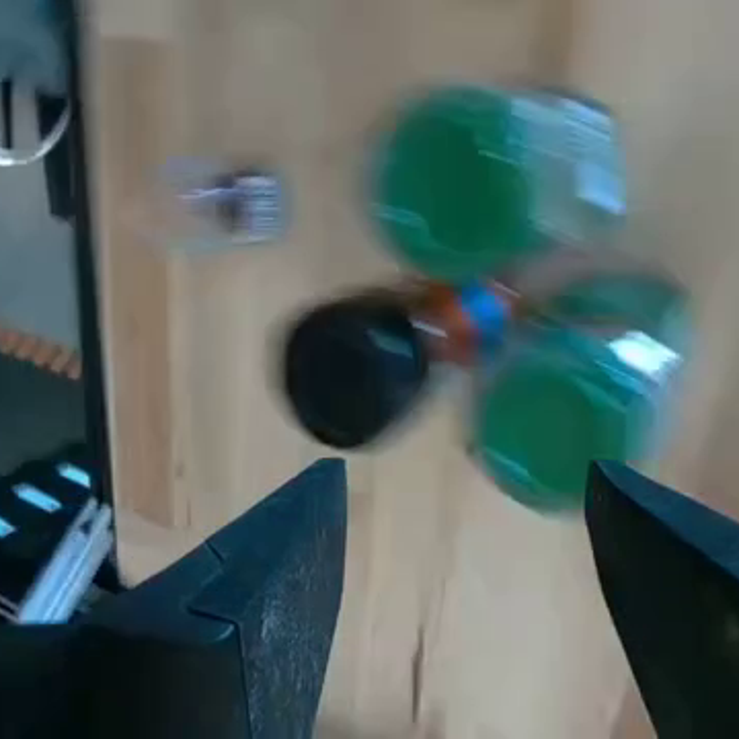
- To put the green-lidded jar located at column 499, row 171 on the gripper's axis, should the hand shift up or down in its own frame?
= up
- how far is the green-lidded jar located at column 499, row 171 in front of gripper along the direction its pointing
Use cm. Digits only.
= 6.1
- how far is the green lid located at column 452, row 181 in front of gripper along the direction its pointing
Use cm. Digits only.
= 6.7
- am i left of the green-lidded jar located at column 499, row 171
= yes
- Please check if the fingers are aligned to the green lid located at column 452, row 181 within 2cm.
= no
